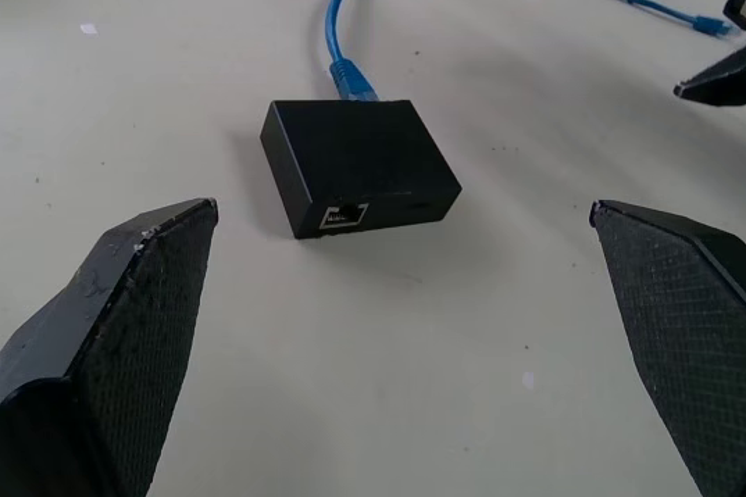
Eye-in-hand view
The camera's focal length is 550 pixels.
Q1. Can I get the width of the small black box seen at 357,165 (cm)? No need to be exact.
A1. Approximately 6 centimetres.

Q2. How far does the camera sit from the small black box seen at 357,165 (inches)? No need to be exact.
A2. 7 inches or so.

